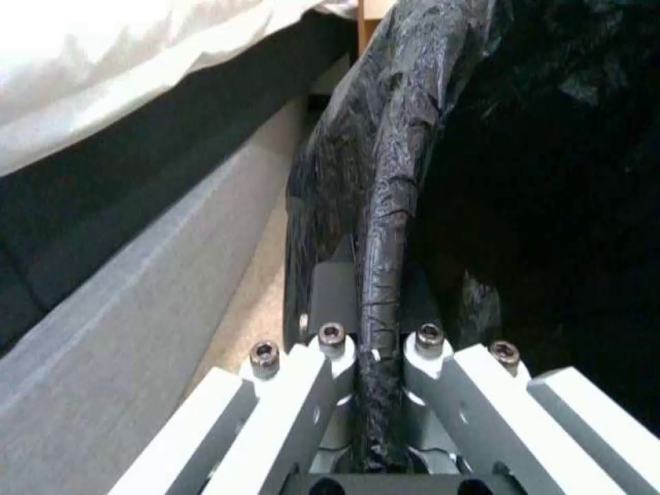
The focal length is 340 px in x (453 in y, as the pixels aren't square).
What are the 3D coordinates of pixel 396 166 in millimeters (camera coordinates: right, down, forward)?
(19, -19, 100)

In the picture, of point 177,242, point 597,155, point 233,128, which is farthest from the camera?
point 233,128

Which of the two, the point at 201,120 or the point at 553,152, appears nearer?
the point at 553,152

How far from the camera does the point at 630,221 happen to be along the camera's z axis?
0.182 m

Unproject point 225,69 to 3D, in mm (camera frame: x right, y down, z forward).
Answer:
(-153, -195, 485)

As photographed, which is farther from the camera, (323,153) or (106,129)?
(106,129)

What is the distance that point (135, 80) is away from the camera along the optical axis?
0.321 m

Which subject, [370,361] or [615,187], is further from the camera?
[615,187]

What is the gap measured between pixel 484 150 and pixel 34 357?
390 mm

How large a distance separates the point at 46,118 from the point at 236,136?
0.991ft

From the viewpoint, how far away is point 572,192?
19.3cm

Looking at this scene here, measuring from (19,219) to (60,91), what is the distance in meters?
0.100

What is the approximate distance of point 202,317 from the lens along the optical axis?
51.0 cm

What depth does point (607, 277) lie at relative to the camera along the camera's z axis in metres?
0.194

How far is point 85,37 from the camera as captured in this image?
0.867 ft

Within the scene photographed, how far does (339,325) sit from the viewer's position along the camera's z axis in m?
0.099

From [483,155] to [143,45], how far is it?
0.308m

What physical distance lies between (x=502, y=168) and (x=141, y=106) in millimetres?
370

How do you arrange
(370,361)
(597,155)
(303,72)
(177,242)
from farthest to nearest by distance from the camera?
(303,72) → (177,242) → (597,155) → (370,361)

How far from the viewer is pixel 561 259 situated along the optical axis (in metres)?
0.209

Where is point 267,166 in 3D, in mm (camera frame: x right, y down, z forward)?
(-136, -133, 716)

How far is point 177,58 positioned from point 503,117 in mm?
334

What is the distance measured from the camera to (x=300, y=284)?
0.176 m
